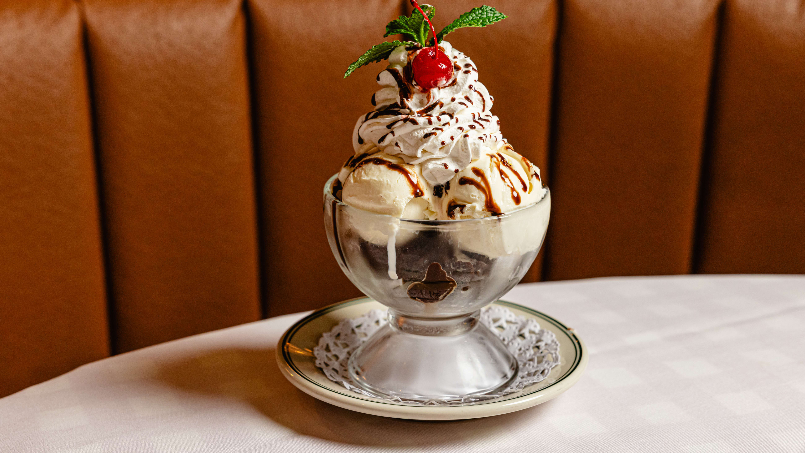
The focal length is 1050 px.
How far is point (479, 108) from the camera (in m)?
0.553
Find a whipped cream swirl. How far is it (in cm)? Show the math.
Position in the image: (430, 117)
Endpoints: (362, 115), (499, 126)
Size in pixels = sqrt((499 - 362)**2 + (126 - 115)**2) = 137 px
Physical size ~ 7.0 cm
Depth = focal length * physical size / size in pixels = 1050 * 7.0 / 137 = 53.6 cm
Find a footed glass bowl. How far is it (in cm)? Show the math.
Position in the image: (434, 295)
Endpoints: (431, 398), (434, 221)
Size in pixels = sqrt((434 - 431)**2 + (398 - 221)**2) = 177 px
Physical size ~ 8.7 cm
Depth = focal length * physical size / size in pixels = 1050 * 8.7 / 177 = 51.6 cm
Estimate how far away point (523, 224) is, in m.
0.505
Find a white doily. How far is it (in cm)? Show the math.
Position in the image: (494, 318)
Endpoints: (313, 351), (557, 351)
Size in pixels = 557 - 313 = 244 px
Physical size ~ 13.4 cm
Depth = focal length * physical size / size in pixels = 1050 * 13.4 / 244 = 57.7 cm
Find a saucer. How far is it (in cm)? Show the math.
Position in the image: (347, 399)
Endpoints: (277, 360), (579, 377)
Size in pixels = sqrt((579 - 277)**2 + (377 - 360)**2) = 302 px
Physical size ~ 15.1 cm
Depth = focal length * physical size / size in pixels = 1050 * 15.1 / 302 = 52.5 cm
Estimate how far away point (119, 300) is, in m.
0.764
